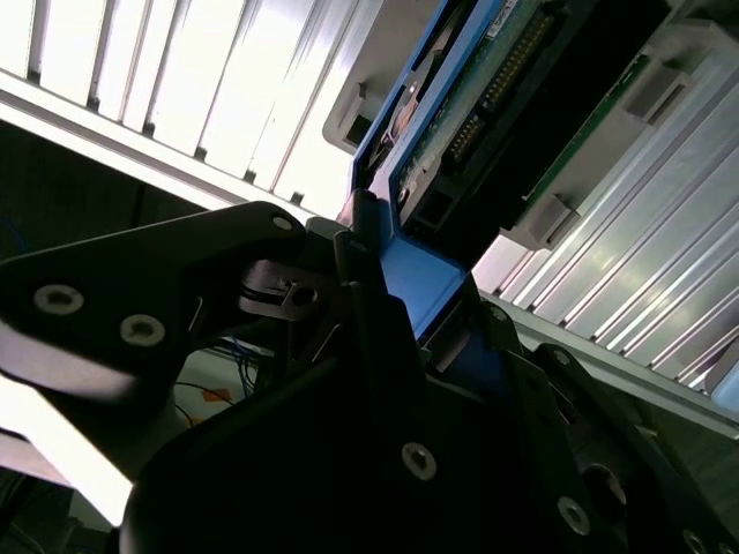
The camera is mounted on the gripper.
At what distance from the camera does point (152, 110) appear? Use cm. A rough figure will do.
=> about 33 centimetres
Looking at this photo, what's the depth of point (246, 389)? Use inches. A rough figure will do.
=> about 56 inches
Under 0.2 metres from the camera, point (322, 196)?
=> no
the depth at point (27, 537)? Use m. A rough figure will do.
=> about 1.89 metres
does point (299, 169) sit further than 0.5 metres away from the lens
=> no
